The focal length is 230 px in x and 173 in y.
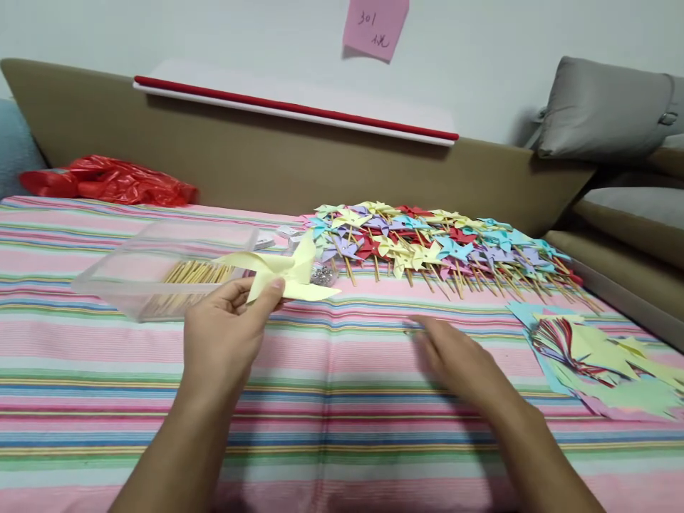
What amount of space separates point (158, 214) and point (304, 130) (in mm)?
483

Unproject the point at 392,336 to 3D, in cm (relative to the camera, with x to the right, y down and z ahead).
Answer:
(8.2, 17.0, 36.3)

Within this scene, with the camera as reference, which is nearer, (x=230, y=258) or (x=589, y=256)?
(x=230, y=258)

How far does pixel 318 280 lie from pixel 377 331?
16.8cm

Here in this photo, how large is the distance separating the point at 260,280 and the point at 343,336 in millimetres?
211

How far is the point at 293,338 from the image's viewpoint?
0.336m

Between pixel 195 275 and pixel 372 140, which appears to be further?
pixel 372 140

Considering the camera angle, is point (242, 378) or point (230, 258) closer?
point (242, 378)

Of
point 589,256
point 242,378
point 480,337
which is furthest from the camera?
point 589,256

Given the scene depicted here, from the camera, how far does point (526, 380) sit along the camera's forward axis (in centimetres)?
32.9

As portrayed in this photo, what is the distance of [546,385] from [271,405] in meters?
0.386

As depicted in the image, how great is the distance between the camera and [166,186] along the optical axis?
0.637m

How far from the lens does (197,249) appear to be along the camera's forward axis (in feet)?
1.495

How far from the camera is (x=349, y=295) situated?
1.460 ft

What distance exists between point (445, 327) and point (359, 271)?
0.246 meters

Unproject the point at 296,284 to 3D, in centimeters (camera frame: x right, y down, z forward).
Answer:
(-4.8, 4.0, 24.4)

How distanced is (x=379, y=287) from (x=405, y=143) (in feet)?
1.682

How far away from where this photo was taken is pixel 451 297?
1.560 feet

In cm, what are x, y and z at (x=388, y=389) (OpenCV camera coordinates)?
(6.1, 23.1, 29.5)

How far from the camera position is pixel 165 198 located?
645mm

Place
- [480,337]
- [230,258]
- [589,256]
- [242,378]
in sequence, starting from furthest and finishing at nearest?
[589,256] > [480,337] > [230,258] > [242,378]

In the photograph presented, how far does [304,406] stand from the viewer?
10.28 inches

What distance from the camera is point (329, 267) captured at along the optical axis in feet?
1.658
